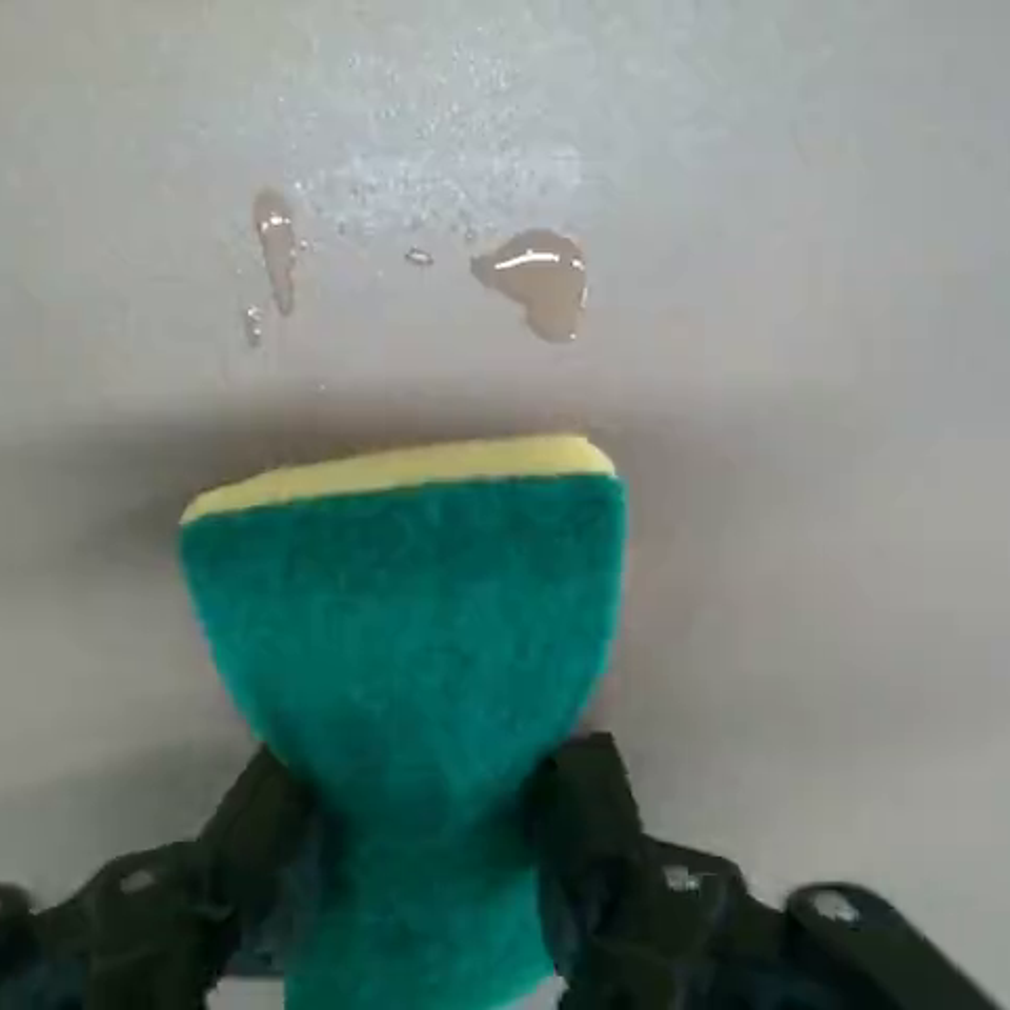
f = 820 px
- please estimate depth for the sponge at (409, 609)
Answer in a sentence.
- Relative to the camera, the sponge at (409, 609) sits at a depth of 12.2 centimeters.
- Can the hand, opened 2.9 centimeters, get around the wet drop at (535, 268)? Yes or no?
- Yes.
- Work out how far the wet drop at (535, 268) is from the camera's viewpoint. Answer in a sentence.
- The wet drop at (535, 268) lies at roughly 14.5 centimeters from the camera.
